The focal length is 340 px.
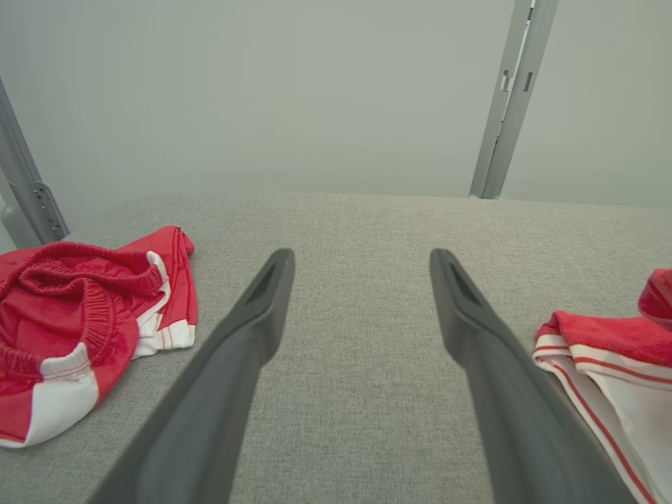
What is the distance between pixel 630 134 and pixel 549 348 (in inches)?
28.39

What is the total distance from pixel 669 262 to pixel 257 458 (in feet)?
1.38

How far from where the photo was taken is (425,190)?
754 millimetres

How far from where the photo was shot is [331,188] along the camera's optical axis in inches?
29.88

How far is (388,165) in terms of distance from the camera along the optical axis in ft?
2.38

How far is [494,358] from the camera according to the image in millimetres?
68

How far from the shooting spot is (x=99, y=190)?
0.78 meters

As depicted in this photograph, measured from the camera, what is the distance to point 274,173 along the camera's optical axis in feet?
2.44

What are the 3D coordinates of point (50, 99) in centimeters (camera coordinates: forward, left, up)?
(66.3, 57.3, 30.5)

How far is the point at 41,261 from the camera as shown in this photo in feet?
0.79

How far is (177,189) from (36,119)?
0.31 meters

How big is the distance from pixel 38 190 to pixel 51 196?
2.7cm

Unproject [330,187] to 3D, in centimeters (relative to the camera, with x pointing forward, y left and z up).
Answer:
(75.7, 1.1, 14.5)

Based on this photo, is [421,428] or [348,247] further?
[348,247]

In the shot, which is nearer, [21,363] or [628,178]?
[21,363]

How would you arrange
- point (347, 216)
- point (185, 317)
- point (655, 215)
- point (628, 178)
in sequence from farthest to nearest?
point (628, 178) → point (655, 215) → point (347, 216) → point (185, 317)

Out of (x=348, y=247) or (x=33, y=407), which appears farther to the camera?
(x=348, y=247)

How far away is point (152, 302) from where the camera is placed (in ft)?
0.86

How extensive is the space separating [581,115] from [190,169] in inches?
32.48

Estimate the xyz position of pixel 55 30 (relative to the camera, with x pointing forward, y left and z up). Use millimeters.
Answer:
(593, 512, 405)

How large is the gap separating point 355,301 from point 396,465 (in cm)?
11.9

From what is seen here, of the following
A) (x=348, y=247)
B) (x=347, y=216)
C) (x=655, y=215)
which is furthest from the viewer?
(x=655, y=215)

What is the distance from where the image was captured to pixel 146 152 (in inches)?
28.47
